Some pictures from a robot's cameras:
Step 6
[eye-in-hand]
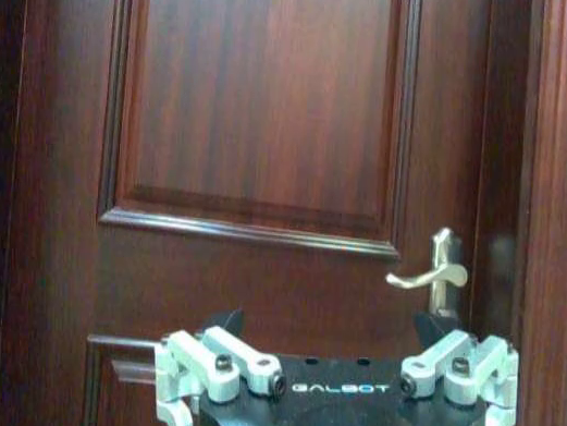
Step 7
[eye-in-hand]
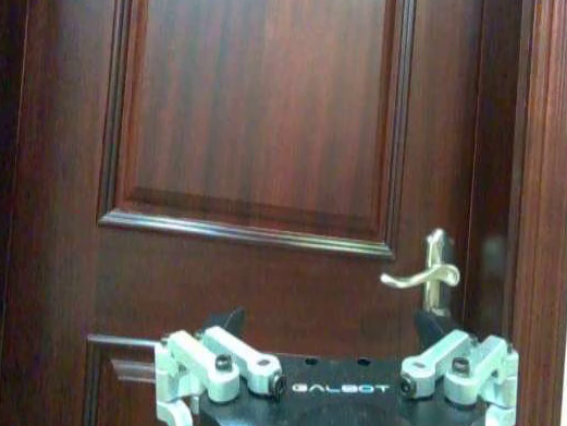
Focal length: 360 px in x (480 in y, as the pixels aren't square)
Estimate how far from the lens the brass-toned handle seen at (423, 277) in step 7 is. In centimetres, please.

49.3

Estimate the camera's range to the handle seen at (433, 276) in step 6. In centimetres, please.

48.5

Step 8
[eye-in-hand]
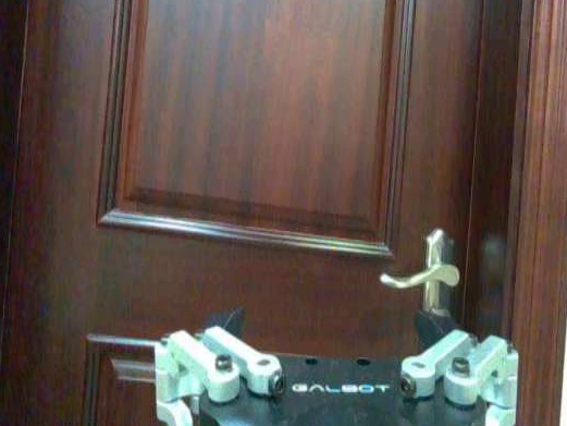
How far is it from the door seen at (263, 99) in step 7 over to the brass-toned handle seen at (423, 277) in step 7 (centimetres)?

30.6

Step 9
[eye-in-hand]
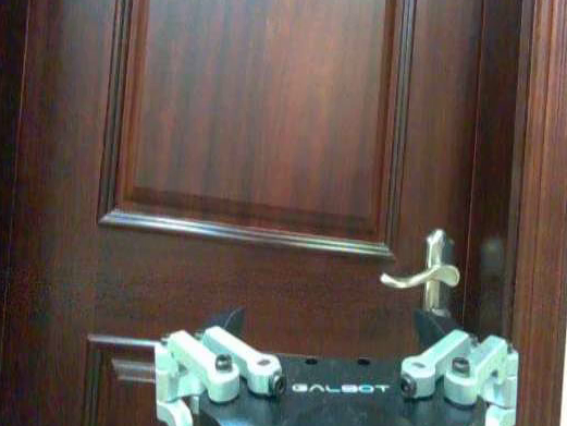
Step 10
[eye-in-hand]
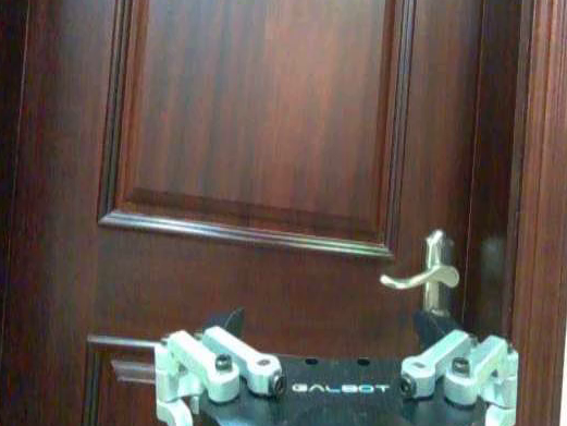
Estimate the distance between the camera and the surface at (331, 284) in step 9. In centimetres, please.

53.4

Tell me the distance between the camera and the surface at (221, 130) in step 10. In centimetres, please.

53.5

